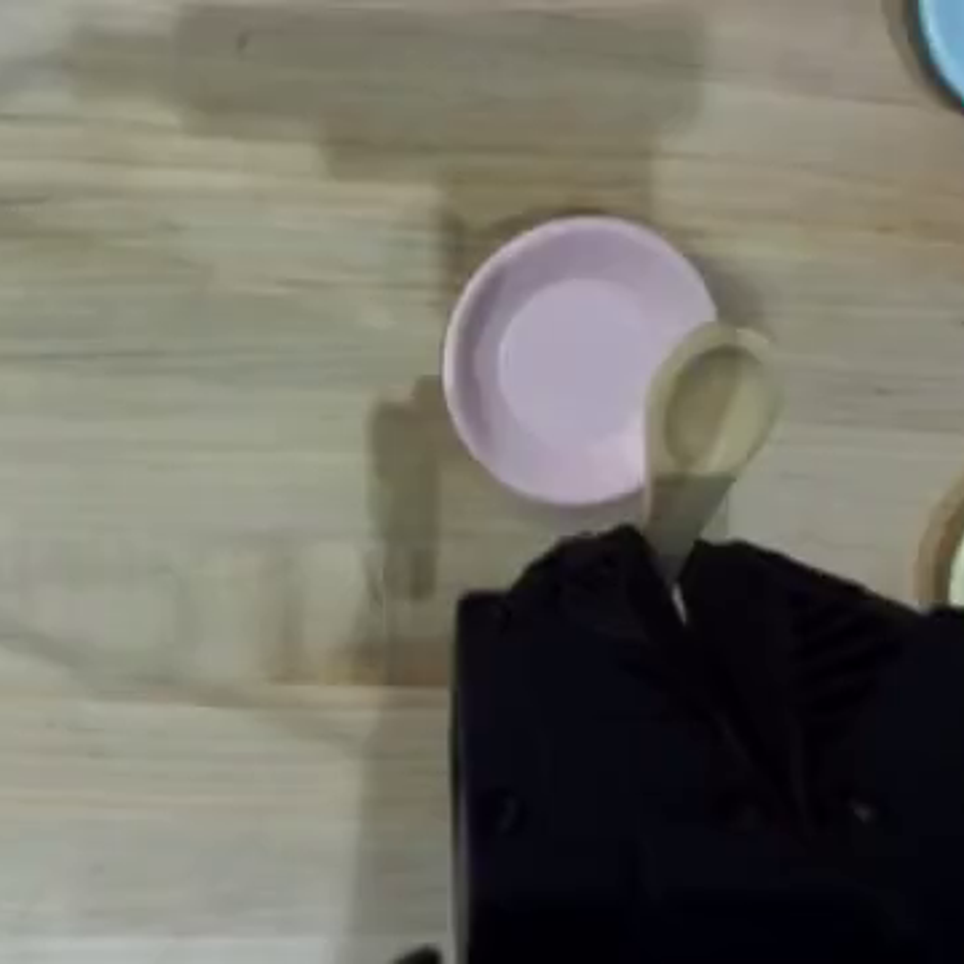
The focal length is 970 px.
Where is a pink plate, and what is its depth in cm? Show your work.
Pixel: (574, 362)
Edges: (507, 485), (633, 222)
Span in the image = √((633 - 507)² + (485 - 222)²) = 292 px
Real span ≈ 7.9 cm
Depth = focal length × real span / span in the image = 970 × 7.9 / 292 = 26.2 cm
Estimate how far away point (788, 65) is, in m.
0.268
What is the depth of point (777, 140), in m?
0.273
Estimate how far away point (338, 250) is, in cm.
26.7
